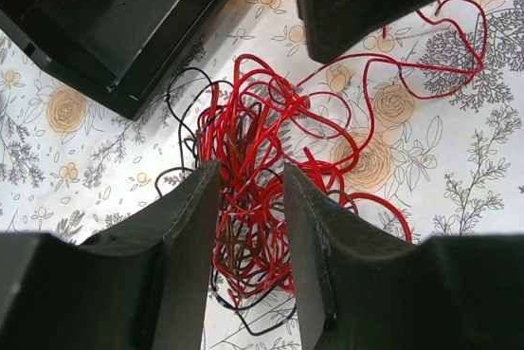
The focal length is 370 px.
Which way, left or right, should the robot turn its wrist to bring the floral-printed table cover located at x=471, y=161 to the middle of the picture?
Answer: Right.
For someone behind the camera facing the same way, is the floral-printed table cover located at x=471, y=161 on their right-hand side?
Answer: Yes.
